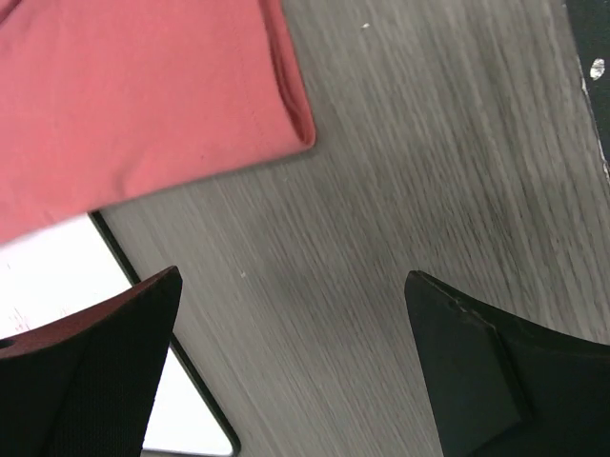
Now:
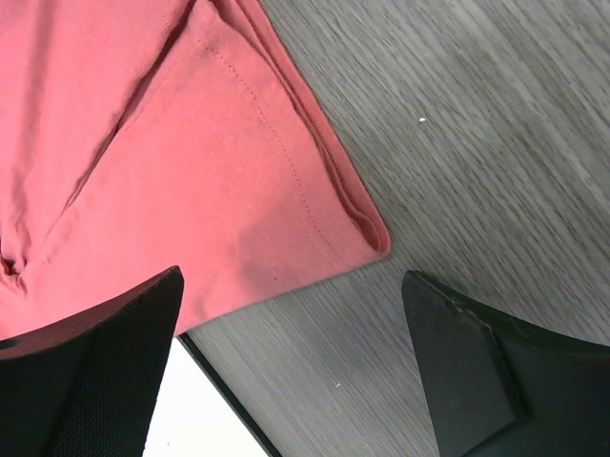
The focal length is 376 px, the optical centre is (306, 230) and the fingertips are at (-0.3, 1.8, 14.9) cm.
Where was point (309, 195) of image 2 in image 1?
[250, 77]
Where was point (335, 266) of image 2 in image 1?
[262, 151]
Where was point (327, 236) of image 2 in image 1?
[259, 119]
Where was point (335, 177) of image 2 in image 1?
[278, 66]
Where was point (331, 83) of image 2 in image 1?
out of view
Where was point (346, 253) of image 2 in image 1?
[274, 140]
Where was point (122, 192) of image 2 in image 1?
[49, 44]
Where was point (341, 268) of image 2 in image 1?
[267, 155]
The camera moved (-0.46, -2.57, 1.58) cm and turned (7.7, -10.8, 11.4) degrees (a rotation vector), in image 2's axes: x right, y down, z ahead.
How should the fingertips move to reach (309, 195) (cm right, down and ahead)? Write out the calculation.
Match in image 1: (250, 77)
Lens distortion: small
Without the rotation = (250, 77) rotated by (-7.7, 10.8, -11.4) degrees = (299, 141)
Shift in y = 141 − 195 = -54 px
Pixels from centre = 141 − 230 = -89 px
Depth = (focal length × move down − pixels from centre × move ahead) ÷ shift = (376 × (-2.57) − (-89) × 1.58) ÷ (-54) = (-966.32 − (-140.62)) ÷ (-54) = -825.7 ÷ (-54) = 15.3 cm
Right of the camera = (x − centre x) × depth ÷ focal length = (309 − 306) × 15.3 ÷ 376 = 0.1 cm
Down from the camera = (y − centre y) × depth ÷ focal length = (195 − 230) × 15.3 ÷ 376 = -1.4 cm
From the fingertips = (right, down, depth) − fingertips = (0.1, -1.4, 15.3) − (-0.3, 1.8, 14.9) = (0.4, -3.2, 0.4) cm
If I closed now, would that point be between the fingertips? no
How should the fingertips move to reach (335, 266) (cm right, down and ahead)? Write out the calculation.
Match in image 1: (262, 151)
Lens distortion: small
Without the rotation = (262, 151) rotated by (-7.7, 10.8, -11.4) degrees = (323, 206)
Shift in y = 206 − 266 = -60 px
Pixels from centre = 206 − 230 = -24 px
Depth = (focal length × move down − pixels from centre × move ahead) ÷ shift = (376 × (-2.57) − (-24) × 1.58) ÷ (-60) = (-966.32 − (-37.92)) ÷ (-60) = -928.4 ÷ (-60) = 15.5 cm
Right of the camera = (x − centre x) × depth ÷ focal length = (335 − 306) × 15.5 ÷ 376 = 1.2 cm
Down from the camera = (y − centre y) × depth ÷ focal length = (266 − 230) × 15.5 ÷ 376 = 1.5 cm
From the fingertips = (right, down, depth) − fingertips = (1.2, 1.5, 15.5) − (-0.3, 1.8, 14.9) = (1.5, -0.3, 0.6) cm
If I closed now, would that point be between the fingertips? maybe
